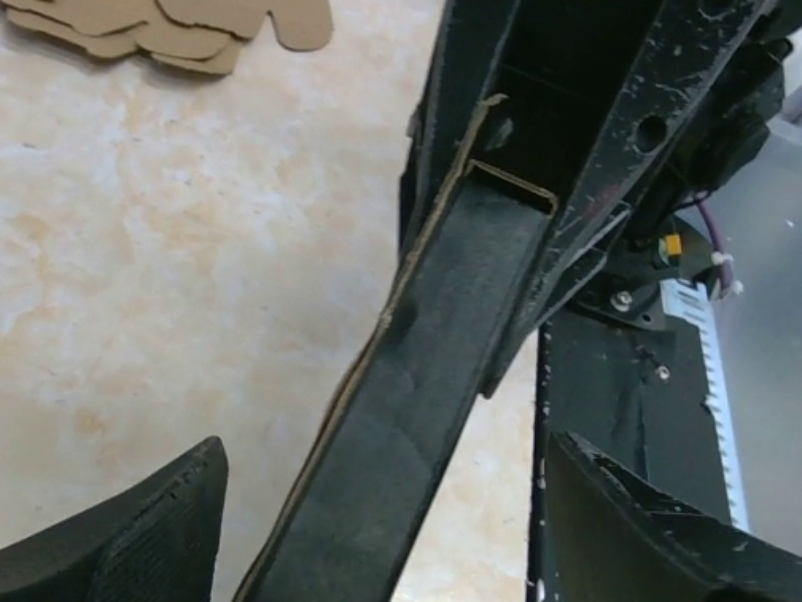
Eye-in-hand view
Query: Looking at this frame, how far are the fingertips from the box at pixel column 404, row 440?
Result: 7 mm
